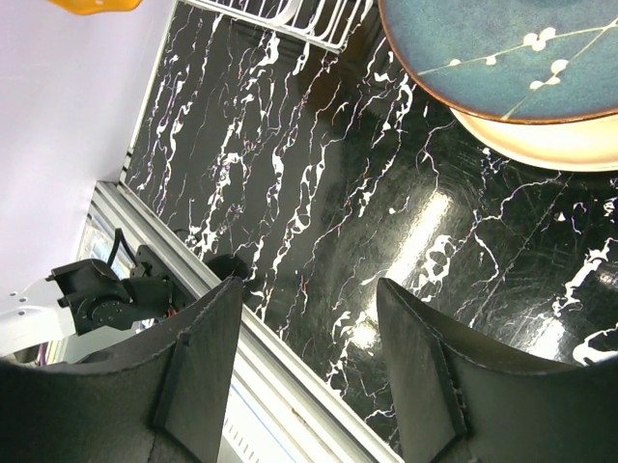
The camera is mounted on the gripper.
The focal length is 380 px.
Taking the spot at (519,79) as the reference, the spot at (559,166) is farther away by 34 mm.
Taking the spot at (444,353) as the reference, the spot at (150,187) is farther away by 536 mm.
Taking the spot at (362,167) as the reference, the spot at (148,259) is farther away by 218 mm.
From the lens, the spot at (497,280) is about 306 mm away.
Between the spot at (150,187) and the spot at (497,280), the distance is 529 mm.
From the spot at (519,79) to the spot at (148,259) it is 558 mm.
